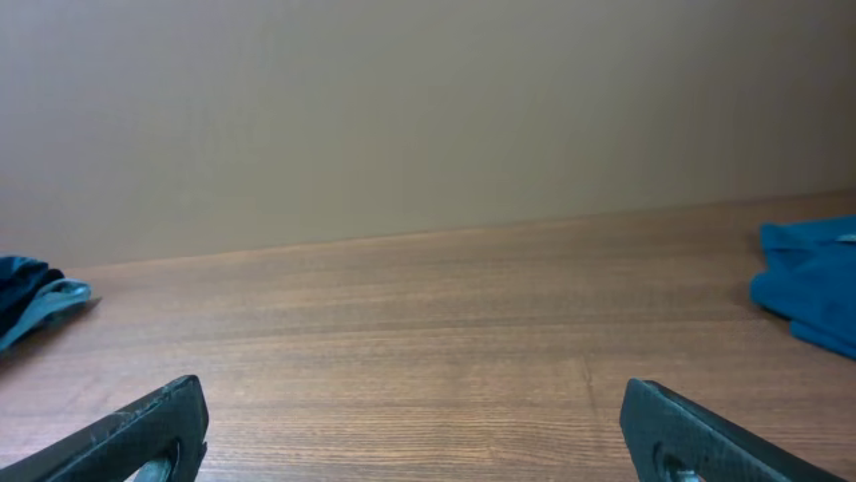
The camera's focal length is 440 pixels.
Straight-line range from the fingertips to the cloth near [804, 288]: 40.4cm.
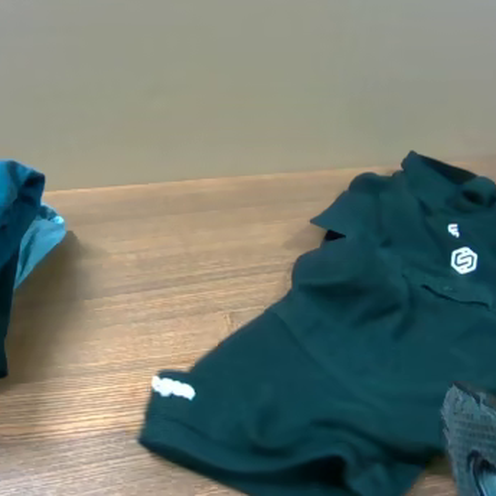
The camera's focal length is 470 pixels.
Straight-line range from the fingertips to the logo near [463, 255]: 39.2cm.
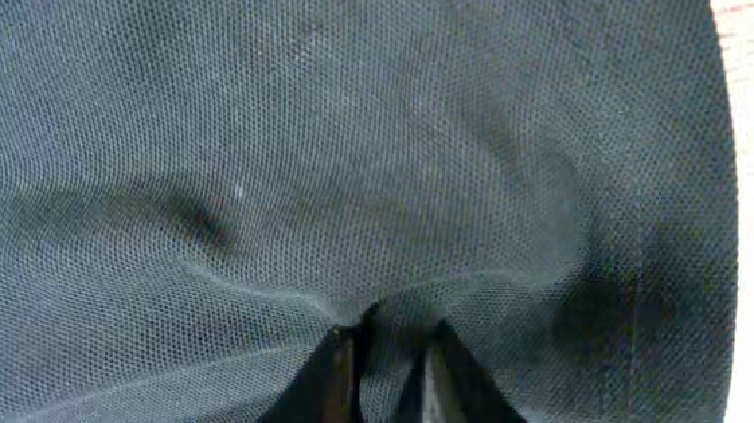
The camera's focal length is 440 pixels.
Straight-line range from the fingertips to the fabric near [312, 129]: 4.9cm.
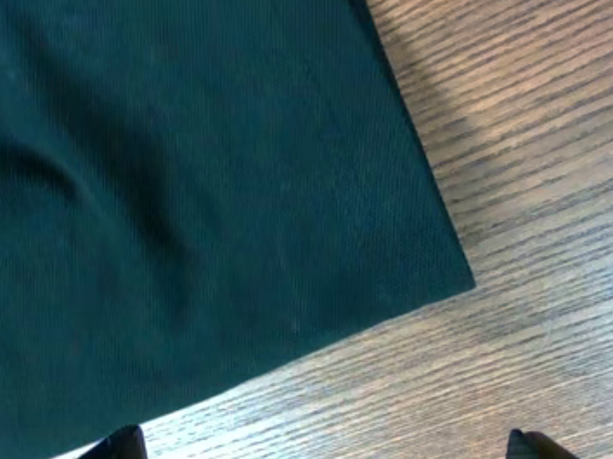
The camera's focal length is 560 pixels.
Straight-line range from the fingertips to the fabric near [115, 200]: 9.4cm.
